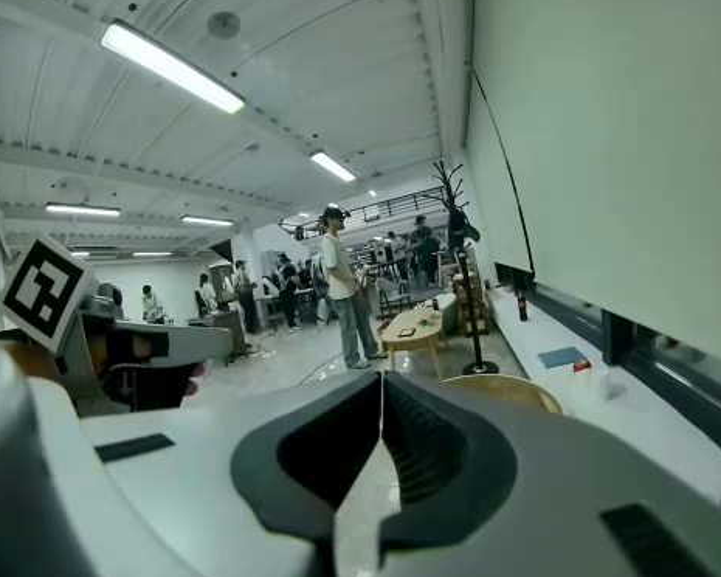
**How far is the surface at (233, 210) from where the picture was taken? No need to be exact.**
~4.6m

**I want to know how far the surface at (304, 222) is from the camera. No need to be exact.**
~5.0m

**What's the depth to the surface at (546, 352)? No need to be exact.**
~1.0m

**Estimate the distance between the camera and the surface at (408, 95). No need to be exact.**
~2.1m

**What's the camera-distance offset of the surface at (306, 373) beyond the surface at (512, 118)? No need to be exact.**
~1.6m

